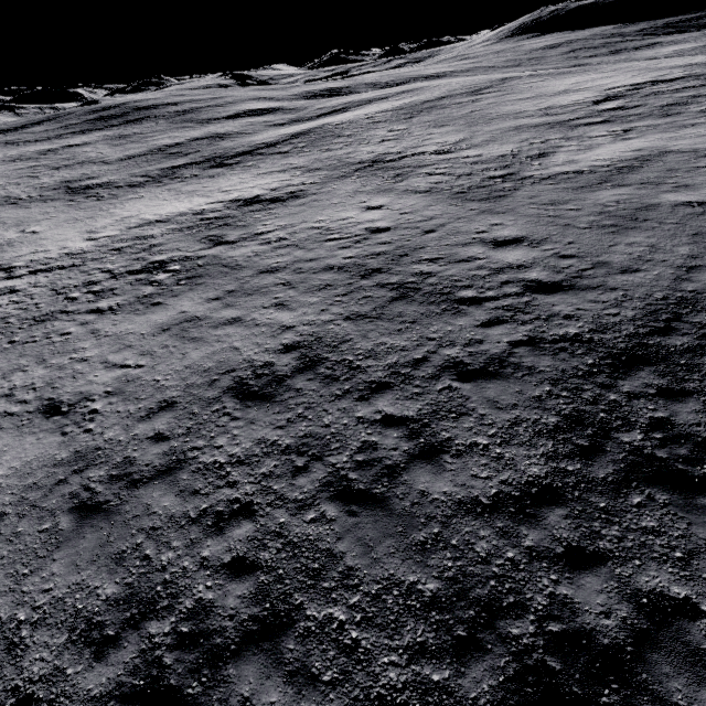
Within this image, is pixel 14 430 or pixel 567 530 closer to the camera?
pixel 567 530

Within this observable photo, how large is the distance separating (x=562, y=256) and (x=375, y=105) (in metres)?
46.2

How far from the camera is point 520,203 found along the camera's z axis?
48.7 feet

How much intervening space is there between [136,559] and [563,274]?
13.0 metres

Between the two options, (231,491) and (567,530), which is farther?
(231,491)

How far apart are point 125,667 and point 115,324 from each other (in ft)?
37.5

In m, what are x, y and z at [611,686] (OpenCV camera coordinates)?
(3.44, 4.44, 4.70)

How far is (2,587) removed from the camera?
6.78 meters

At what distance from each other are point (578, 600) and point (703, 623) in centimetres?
154

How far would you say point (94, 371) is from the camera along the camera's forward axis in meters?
11.4

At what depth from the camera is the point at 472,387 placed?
844 centimetres

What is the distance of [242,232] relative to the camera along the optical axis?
19594mm

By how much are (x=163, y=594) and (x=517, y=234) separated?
14.5 m

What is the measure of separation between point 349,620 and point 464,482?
309 cm

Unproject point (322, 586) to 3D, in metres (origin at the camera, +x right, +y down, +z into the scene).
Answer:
(-0.52, 3.99, 6.04)

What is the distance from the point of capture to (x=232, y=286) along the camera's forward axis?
47.5 feet

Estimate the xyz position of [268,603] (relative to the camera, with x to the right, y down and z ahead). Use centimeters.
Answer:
(-143, 424, 597)

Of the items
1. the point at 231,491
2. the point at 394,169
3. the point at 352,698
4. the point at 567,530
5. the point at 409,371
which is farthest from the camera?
the point at 394,169

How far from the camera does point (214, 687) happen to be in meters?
5.31

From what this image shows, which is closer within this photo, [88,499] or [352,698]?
[352,698]

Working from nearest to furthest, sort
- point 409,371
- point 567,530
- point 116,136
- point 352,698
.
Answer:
1. point 352,698
2. point 567,530
3. point 409,371
4. point 116,136

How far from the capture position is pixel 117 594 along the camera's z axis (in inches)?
253

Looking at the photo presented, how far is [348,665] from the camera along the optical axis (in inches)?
208
